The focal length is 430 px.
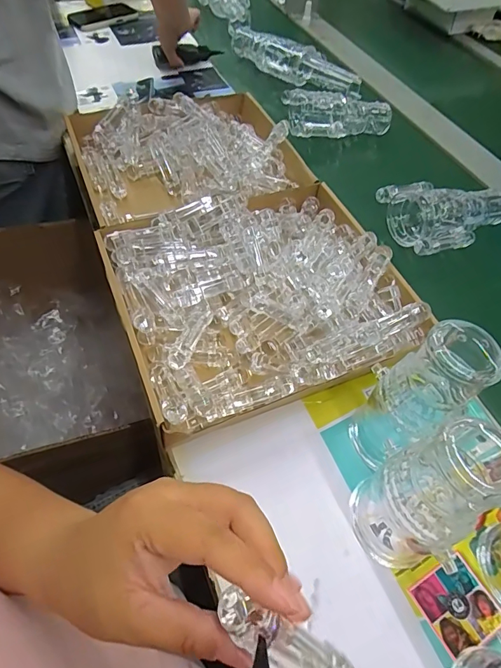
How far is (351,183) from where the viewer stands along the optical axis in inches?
32.49

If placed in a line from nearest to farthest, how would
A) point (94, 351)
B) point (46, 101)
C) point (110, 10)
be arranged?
point (46, 101), point (94, 351), point (110, 10)

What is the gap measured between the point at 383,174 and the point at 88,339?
674 mm

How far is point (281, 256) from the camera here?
1.674ft

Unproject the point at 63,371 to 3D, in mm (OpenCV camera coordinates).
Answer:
(-331, 67, 756)

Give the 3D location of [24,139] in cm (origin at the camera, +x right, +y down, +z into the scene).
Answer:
(-35.9, -30.9, 67.6)

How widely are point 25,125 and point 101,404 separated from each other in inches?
19.12

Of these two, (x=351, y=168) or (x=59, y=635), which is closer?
(x=59, y=635)

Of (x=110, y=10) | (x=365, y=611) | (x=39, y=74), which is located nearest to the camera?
(x=365, y=611)

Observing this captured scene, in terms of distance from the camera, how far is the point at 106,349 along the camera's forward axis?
2.834 ft

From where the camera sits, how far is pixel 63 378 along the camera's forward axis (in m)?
0.75

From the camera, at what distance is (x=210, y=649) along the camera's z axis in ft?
0.60

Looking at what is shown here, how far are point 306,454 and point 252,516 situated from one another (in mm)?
234

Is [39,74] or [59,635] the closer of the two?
[59,635]

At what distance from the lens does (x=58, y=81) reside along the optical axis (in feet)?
2.27

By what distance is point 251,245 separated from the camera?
0.51m

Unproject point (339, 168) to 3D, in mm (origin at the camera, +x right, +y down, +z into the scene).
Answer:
(171, -315, 815)

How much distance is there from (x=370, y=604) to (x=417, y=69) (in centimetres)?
144.0

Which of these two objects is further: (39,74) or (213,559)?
(39,74)

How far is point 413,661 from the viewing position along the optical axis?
337 mm

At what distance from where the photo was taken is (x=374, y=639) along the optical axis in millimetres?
344

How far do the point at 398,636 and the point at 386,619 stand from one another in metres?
0.01

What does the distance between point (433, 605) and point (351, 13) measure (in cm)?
178.2
